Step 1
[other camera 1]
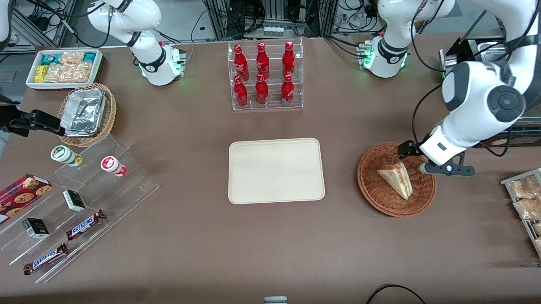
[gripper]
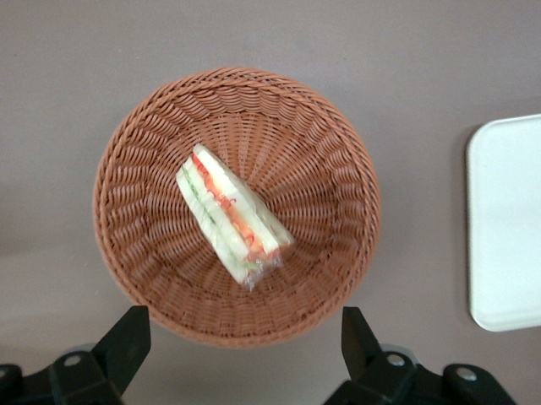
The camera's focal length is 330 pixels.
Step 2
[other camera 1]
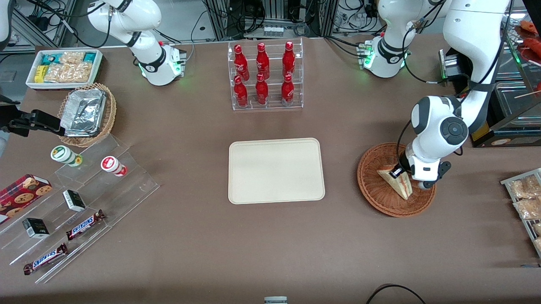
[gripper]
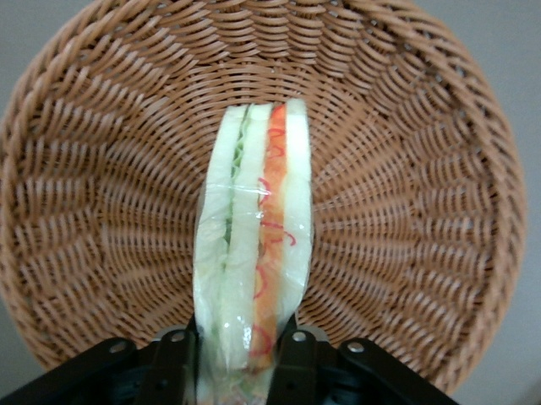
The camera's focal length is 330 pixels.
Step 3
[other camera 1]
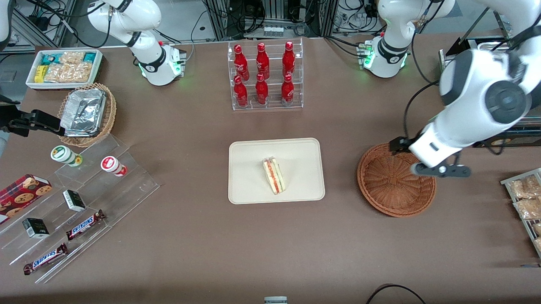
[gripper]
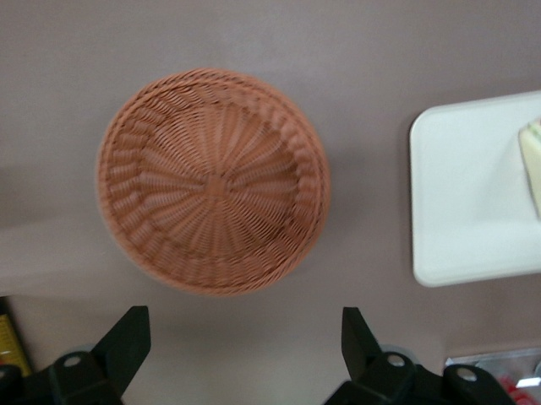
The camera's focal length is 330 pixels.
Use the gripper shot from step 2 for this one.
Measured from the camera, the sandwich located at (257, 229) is 139 millimeters away.
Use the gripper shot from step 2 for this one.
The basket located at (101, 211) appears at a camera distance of 222 millimeters.
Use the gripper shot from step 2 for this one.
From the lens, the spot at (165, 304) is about 231 millimeters away.
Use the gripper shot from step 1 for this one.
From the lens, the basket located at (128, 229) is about 358 millimeters away.
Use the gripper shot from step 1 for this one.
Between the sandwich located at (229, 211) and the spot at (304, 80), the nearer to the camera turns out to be the sandwich located at (229, 211).
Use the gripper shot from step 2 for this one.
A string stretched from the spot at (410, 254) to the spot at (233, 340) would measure 149 millimeters.
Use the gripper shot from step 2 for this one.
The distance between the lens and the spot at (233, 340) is 122 millimeters.
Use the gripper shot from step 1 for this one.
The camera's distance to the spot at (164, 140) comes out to 356 millimeters.
